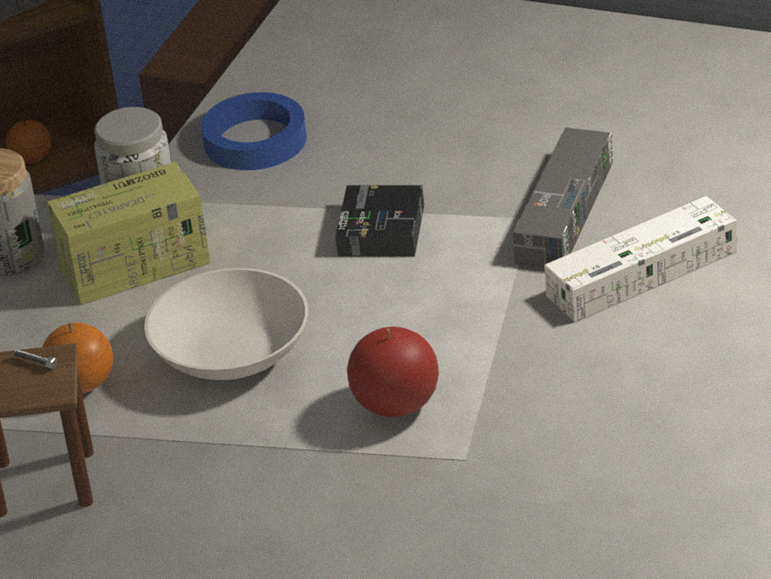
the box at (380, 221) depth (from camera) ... 2.64 m
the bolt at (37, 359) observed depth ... 2.36 m
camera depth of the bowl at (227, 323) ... 2.57 m
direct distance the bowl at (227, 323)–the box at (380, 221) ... 0.18 m
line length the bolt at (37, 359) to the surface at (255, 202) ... 0.43 m
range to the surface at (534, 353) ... 2.51 m
